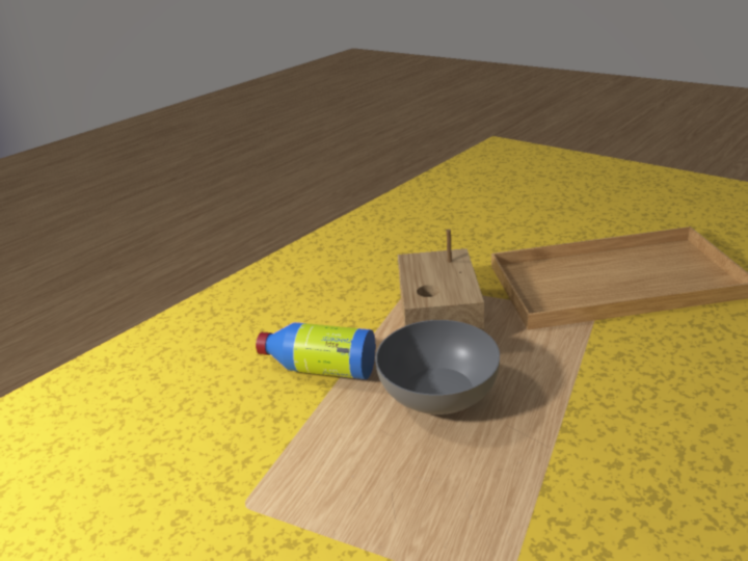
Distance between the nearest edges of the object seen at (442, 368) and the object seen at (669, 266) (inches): 4.2 inches
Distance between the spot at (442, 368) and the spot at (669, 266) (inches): 16.5 inches
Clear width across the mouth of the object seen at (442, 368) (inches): 5.5 inches
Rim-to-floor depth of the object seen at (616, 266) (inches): 0.9 inches
